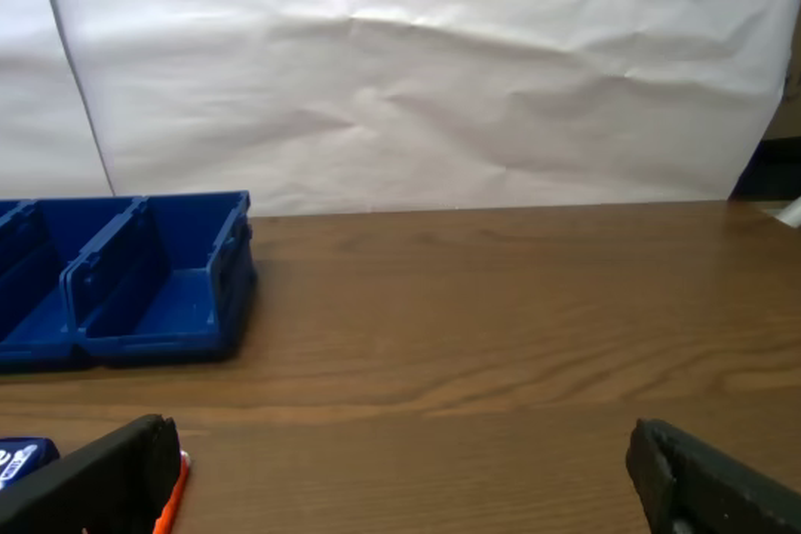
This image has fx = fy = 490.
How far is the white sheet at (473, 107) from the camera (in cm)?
56.8
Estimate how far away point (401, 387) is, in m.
0.348
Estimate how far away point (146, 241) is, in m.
0.434
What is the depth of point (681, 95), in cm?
57.4
